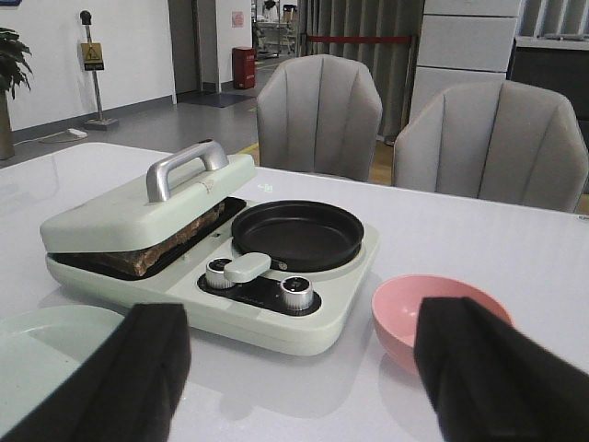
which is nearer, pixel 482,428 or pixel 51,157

pixel 482,428

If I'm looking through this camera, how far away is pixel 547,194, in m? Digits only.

1.155

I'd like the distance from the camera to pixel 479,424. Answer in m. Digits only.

0.070

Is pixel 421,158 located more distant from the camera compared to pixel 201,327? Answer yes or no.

yes

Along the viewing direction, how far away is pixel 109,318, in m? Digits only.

0.483

